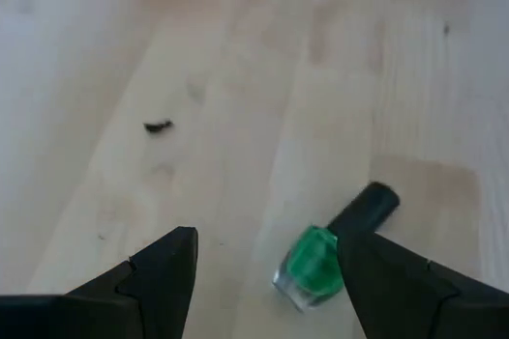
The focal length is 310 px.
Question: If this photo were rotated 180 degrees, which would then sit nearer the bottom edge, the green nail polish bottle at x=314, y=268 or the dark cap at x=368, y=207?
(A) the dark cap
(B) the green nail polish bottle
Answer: A

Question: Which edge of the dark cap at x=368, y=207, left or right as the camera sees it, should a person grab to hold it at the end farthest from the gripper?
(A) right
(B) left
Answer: A

